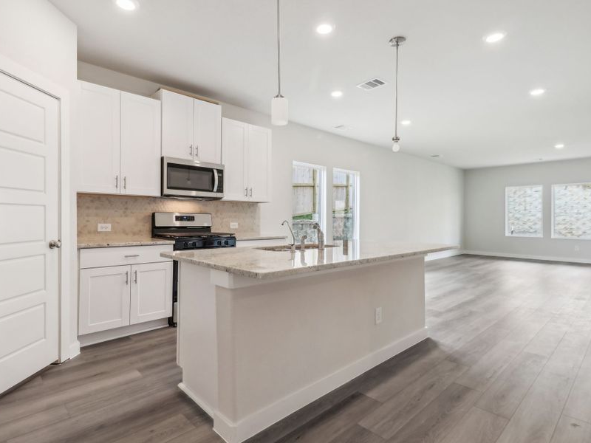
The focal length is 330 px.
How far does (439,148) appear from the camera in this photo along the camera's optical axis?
732cm

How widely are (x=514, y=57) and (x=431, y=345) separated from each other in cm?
281

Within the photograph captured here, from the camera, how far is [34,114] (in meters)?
2.25

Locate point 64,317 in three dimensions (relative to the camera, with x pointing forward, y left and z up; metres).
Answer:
(2.50, 1.78, -0.74)

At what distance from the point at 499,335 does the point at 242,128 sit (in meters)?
3.62

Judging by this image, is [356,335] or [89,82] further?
[89,82]

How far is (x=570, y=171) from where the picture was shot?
28.3ft

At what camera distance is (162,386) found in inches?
85.6

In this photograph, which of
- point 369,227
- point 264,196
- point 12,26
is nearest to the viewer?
point 12,26

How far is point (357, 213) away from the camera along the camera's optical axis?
6.59m

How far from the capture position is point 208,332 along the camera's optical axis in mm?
1823

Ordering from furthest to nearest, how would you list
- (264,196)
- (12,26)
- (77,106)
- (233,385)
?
1. (264,196)
2. (77,106)
3. (12,26)
4. (233,385)

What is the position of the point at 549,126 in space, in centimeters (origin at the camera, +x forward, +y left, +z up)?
(559, -418, 157)

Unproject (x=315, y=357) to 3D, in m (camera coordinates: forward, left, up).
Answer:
(2.06, -0.12, -0.85)

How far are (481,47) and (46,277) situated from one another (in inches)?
159

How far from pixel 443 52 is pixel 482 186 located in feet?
26.7

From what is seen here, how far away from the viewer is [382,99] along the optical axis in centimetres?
432

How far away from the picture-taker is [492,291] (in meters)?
5.16

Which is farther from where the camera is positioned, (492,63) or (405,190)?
(405,190)

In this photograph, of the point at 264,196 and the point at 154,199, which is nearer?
the point at 154,199

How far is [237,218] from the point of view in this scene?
4596 mm

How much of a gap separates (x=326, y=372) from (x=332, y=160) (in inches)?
175

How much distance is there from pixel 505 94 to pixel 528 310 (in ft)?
8.71
